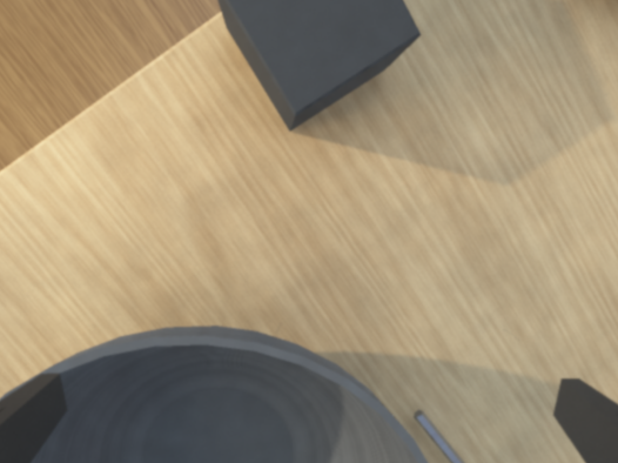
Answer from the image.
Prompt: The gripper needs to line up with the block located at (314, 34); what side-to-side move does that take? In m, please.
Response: Right: 0.001m

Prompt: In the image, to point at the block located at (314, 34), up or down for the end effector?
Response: Up

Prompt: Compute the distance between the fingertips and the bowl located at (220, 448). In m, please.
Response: Around 0.157m

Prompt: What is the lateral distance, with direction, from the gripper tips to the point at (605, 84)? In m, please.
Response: Right: 0.143m

